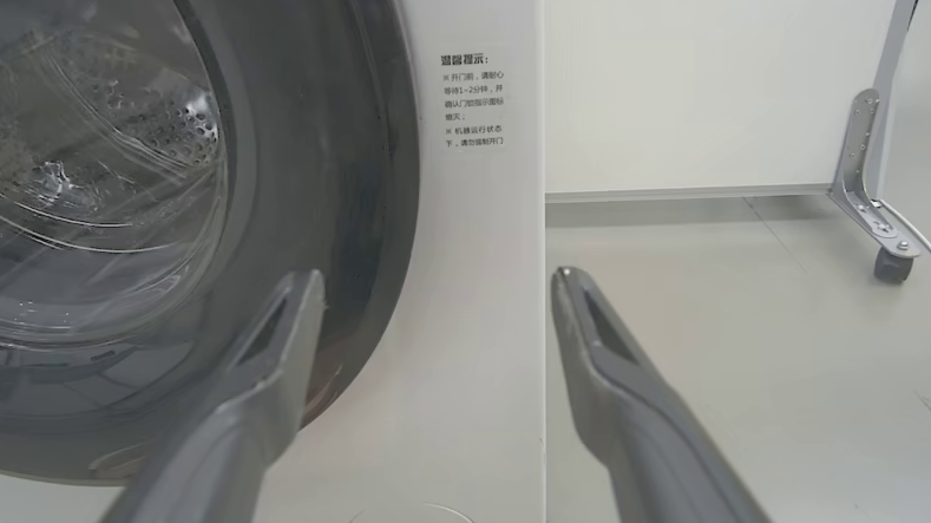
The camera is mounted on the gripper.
Query: If a level laser beam moves upward across the image from its bottom, which of the wheel at [895, 266] or the small sewn label at [474, 80] does it cross first?
Result: The wheel.
Query: Compared with the wheel at [895, 266], does the small sewn label at [474, 80] have more room between it and the photo's bottom edge?
Result: Yes.
Query: To nest the small sewn label at [474, 80] onto the wheel at [895, 266], which horizontal direction must the small sewn label at [474, 80] move as the camera sees it: right or left?
Result: Right.
Query: To keep the small sewn label at [474, 80] from colliding with the wheel at [895, 266], which sideways direction in the image should it not be moved, right or left?
Result: Right.
Query: Which of the wheel at [895, 266] or the small sewn label at [474, 80] would a ball rolled straight from the camera at constant speed hit first, if aimed at each in turn?
Result: The small sewn label.
Query: After exchanging the positions of the small sewn label at [474, 80] and the wheel at [895, 266], would the camera see the wheel at [895, 266] as the nearer of the two?
Result: Yes.
